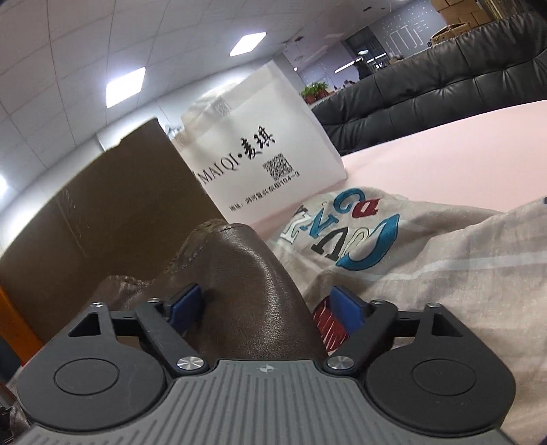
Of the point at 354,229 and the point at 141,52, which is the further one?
the point at 141,52

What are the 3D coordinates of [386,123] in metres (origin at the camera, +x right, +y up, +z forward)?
(0.647, 0.567, 1.201)

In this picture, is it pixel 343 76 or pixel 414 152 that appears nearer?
pixel 414 152

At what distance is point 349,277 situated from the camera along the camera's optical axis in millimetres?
166

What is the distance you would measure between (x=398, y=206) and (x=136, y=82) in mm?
3671

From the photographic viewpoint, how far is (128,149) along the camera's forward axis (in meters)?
0.33

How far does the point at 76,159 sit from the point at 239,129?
3960 mm

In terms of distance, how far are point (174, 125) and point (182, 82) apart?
80.3cm

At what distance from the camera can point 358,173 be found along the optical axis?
0.43 metres

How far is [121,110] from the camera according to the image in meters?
3.12

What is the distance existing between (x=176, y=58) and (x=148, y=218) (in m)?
3.53

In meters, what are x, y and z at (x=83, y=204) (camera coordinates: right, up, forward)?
(-0.276, 0.036, 0.310)

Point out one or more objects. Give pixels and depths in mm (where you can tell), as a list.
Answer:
- brown leather garment (249, 294)
- cardboard box (103, 219): 323 mm
- grey printed shirt (427, 267): 109 mm
- white MAIQI bag (259, 154): 436 mm
- pink table (461, 154): 244 mm

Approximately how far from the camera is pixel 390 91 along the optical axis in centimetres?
109.2

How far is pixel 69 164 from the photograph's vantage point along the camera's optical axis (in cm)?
292.8

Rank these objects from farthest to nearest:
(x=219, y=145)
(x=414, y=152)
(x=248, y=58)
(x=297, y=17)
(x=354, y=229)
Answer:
(x=248, y=58), (x=297, y=17), (x=219, y=145), (x=414, y=152), (x=354, y=229)

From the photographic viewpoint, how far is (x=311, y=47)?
14.754ft

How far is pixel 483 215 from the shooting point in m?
0.09
